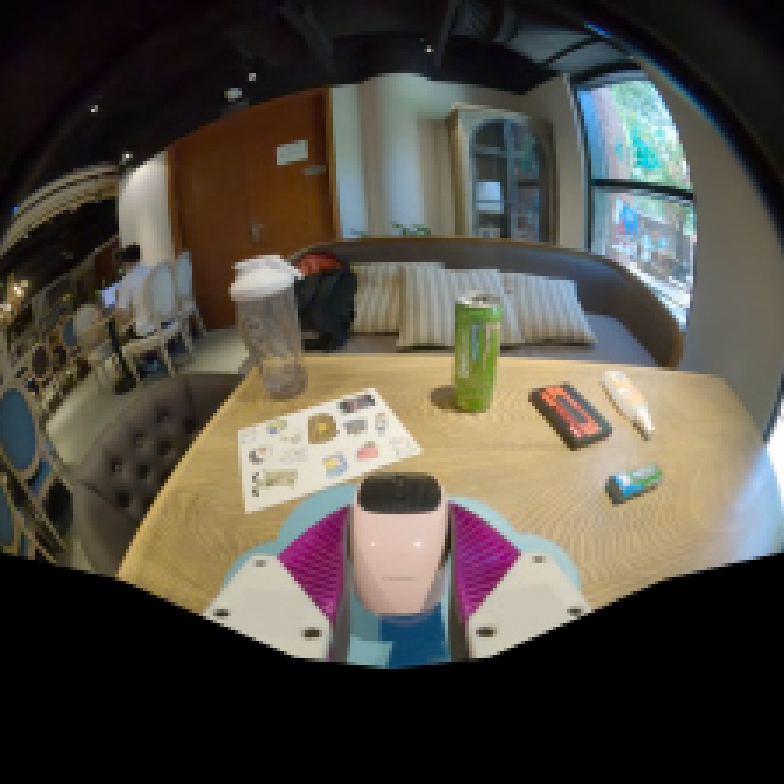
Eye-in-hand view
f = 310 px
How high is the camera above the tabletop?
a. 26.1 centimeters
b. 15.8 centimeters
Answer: a. 26.1 centimeters
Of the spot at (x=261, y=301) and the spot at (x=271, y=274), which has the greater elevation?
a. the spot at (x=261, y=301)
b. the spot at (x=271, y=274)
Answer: b. the spot at (x=271, y=274)
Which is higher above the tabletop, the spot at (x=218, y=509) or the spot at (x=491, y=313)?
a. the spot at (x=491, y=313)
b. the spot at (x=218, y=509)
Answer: a. the spot at (x=491, y=313)
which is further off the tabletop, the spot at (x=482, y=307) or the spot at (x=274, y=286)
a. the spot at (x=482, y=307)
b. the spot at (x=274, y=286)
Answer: b. the spot at (x=274, y=286)
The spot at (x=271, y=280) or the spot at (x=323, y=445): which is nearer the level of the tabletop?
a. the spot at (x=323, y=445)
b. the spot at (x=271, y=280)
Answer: a. the spot at (x=323, y=445)
